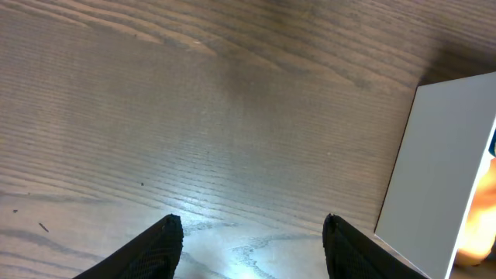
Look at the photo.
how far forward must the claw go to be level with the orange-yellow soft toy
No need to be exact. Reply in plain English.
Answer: Still 13 centimetres.
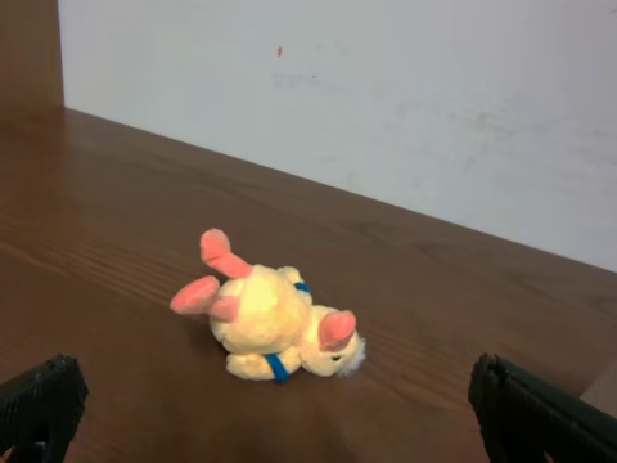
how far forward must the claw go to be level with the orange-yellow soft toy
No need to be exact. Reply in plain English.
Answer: Still 15 centimetres.
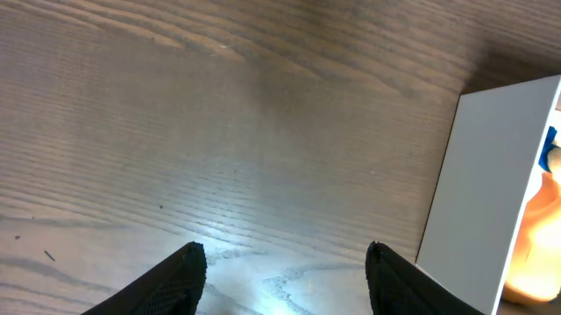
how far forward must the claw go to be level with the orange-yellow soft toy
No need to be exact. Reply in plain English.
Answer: Still 13 centimetres.
